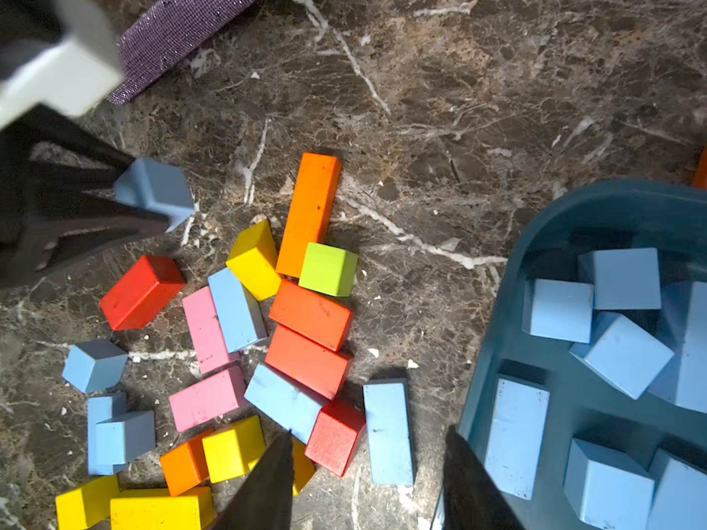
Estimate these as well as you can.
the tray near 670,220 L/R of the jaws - Right.
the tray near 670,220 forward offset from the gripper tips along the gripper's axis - 4 in.
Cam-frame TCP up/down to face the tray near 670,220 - Up.
